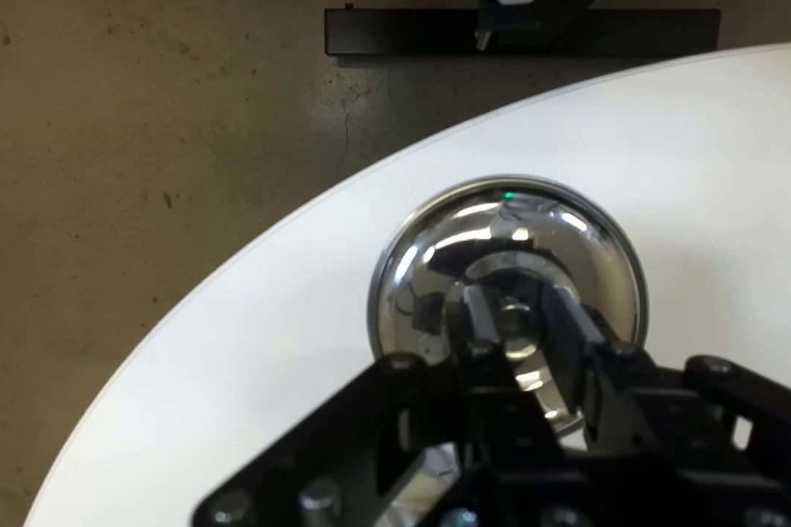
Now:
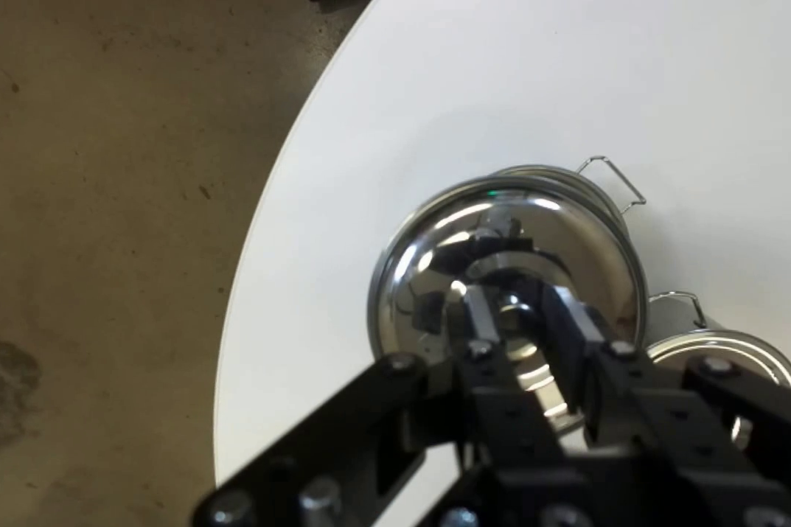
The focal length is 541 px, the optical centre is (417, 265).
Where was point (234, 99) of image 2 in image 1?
[225, 121]
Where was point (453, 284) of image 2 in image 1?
moved
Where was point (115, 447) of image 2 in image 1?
out of view
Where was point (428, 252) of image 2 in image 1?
moved
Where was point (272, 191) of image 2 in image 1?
[126, 368]
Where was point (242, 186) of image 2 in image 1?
[208, 206]
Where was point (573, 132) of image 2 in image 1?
hidden
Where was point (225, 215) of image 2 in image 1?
[181, 229]
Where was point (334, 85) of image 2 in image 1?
[221, 286]
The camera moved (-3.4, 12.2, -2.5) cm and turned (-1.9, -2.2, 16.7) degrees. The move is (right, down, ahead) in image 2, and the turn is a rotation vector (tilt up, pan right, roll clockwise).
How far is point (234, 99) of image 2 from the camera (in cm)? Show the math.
Match in image 1: (225, 121)
Lens distortion: small
Without the rotation = (225, 121) rotated by (1.9, 2.2, -16.7) degrees = (211, 162)
Disparity in y = 162 - 99 = 63 px
Pixels from centre = 162 - 265 = -103 px
Depth = (focal length * move down - pixels from centre * move ahead) / disparity = (541 * 12.2 - (-103) * (-2.5)) / 63 = (6600.2 - 257.5) / 63 = 6342.7 / 63 = 100.7 cm
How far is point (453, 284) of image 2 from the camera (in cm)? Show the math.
Match in image 1: it moved, so can't triangulate
Estimated depth ≈ 18.8 cm
